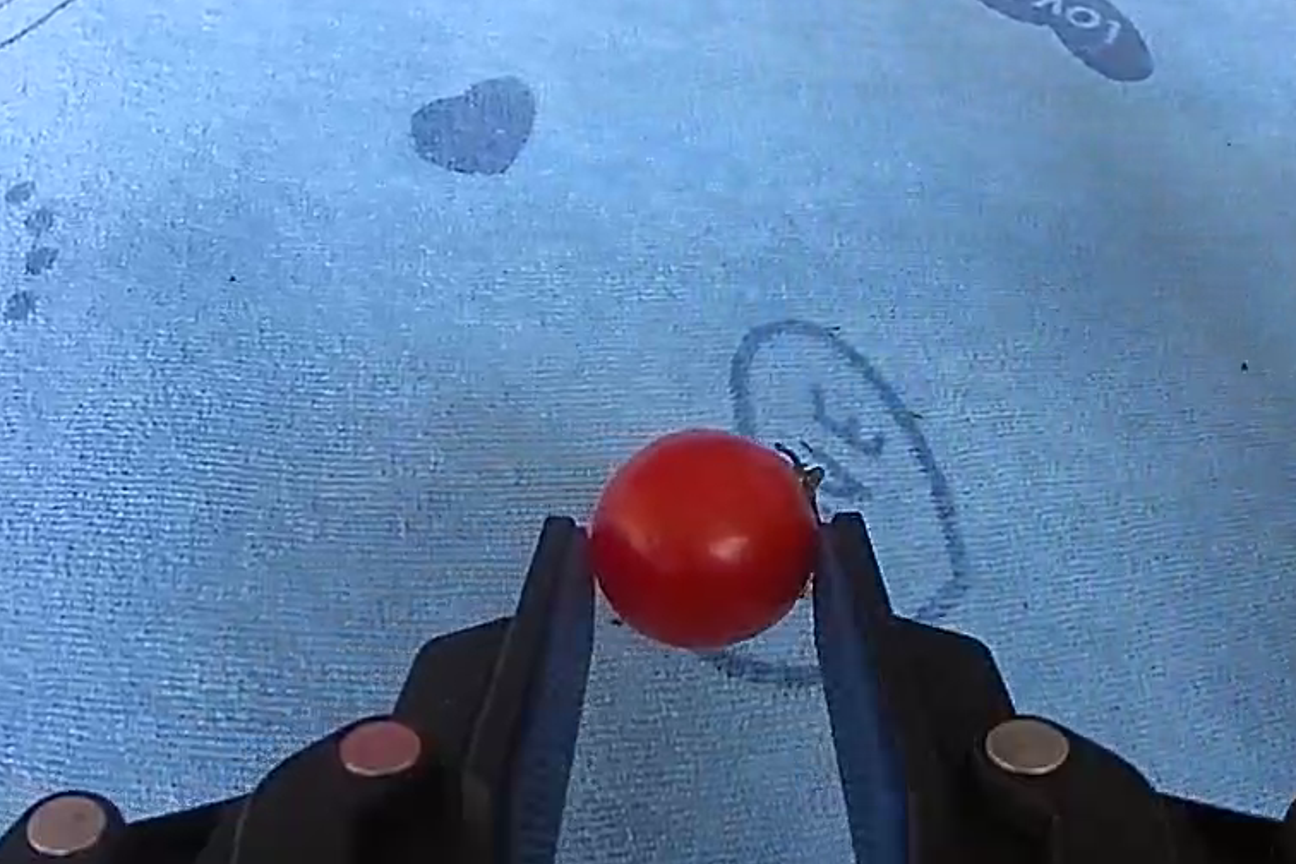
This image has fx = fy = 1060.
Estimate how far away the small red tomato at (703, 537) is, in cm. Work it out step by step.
Physical span ≈ 2.6 cm
Edges: (703, 431), (703, 648)
Span in the image = 648 − 431 = 217 px
Distance = focal length × physical span / span in the image = 1060 × 2.6 / 217 = 12.7 cm
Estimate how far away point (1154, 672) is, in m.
0.182
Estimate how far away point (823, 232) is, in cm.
25.3
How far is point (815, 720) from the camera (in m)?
0.167
